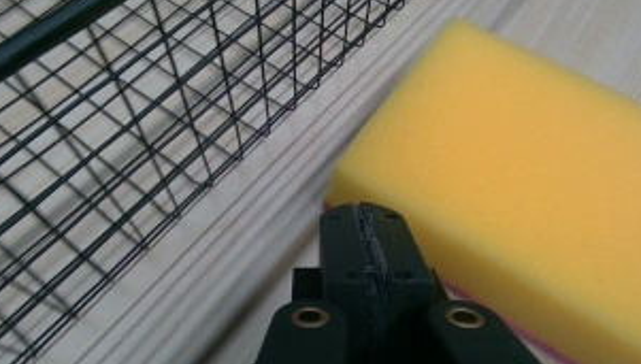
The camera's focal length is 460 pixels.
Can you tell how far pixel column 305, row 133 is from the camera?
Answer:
16.0 centimetres
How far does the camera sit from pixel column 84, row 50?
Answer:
17.2 centimetres
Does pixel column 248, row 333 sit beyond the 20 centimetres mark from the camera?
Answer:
no
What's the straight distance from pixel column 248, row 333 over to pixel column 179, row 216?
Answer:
4.2 centimetres
